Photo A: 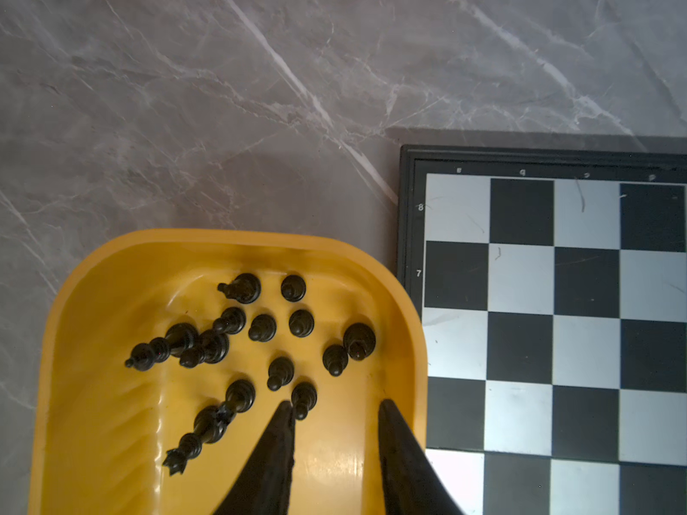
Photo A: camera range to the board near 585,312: 163 millimeters
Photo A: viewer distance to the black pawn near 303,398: 171 millimeters
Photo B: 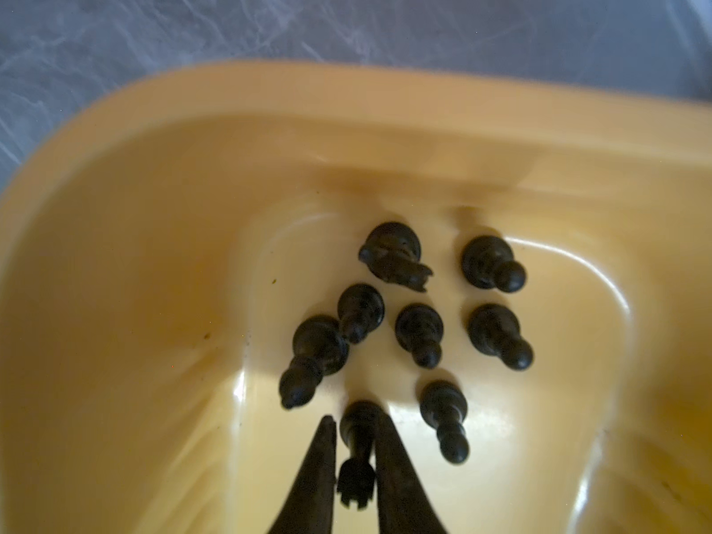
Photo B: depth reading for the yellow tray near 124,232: 56 millimeters
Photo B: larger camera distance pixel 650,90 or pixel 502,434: pixel 502,434
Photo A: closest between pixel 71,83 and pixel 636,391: pixel 636,391
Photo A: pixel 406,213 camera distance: 167 millimeters
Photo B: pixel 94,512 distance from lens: 71 millimeters
